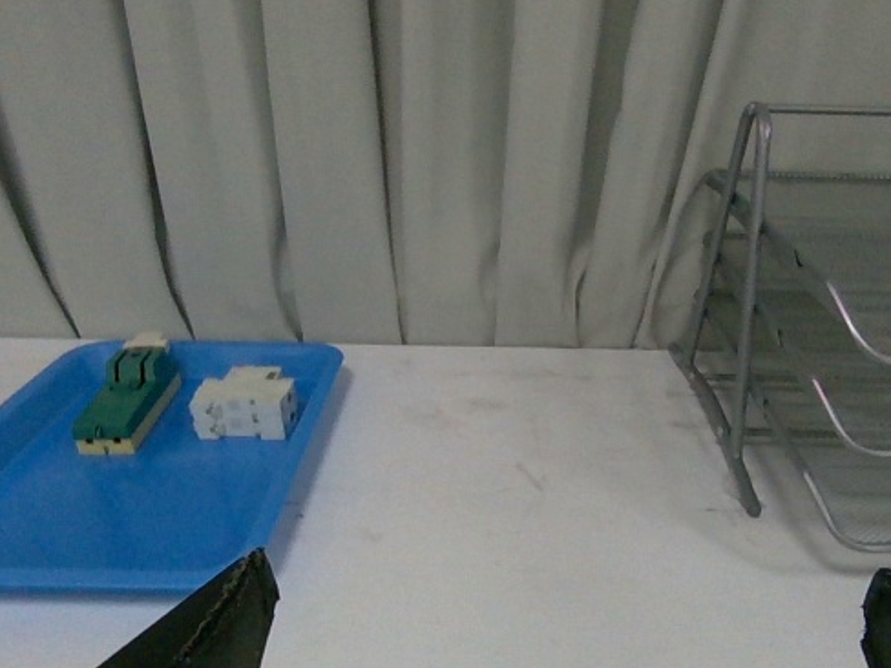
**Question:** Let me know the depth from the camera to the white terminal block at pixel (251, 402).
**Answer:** Roughly 58.7 centimetres from the viewpoint.

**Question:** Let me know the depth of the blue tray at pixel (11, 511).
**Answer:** Roughly 52.3 centimetres from the viewpoint.

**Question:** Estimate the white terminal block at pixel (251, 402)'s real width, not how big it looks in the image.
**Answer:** It's about 8.4 centimetres across.

